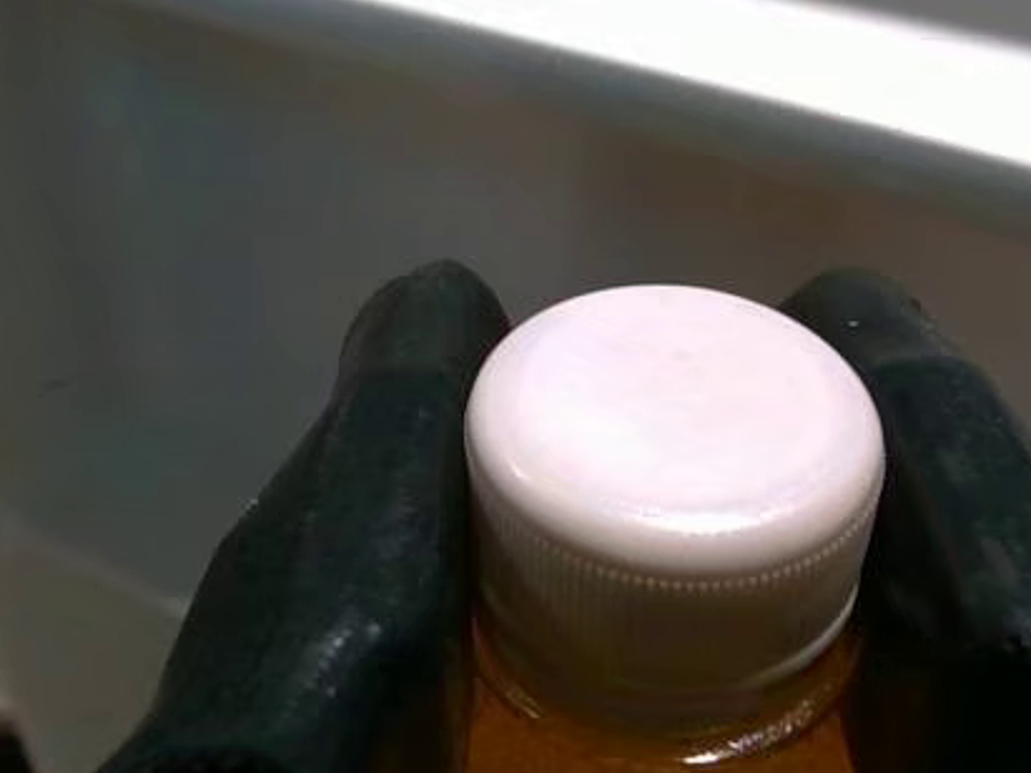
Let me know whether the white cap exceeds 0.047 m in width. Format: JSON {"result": false}
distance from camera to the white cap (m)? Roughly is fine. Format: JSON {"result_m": 0.07}
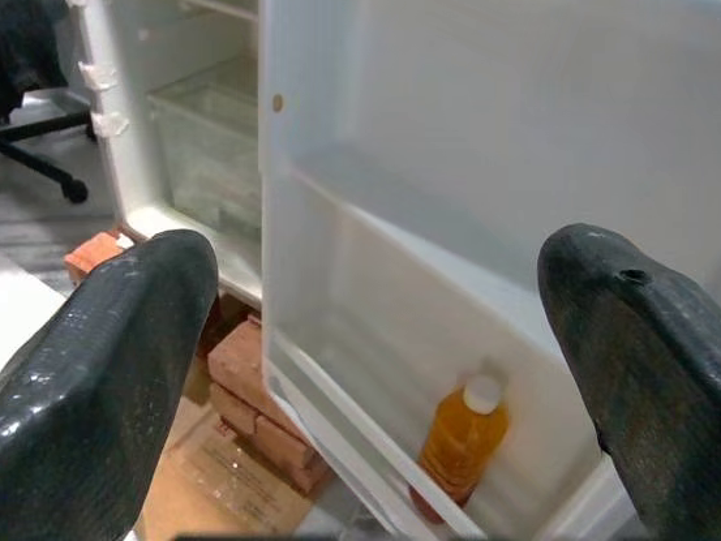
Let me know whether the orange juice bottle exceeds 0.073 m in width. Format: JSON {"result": false}
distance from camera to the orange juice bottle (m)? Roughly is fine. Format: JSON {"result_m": 0.48}
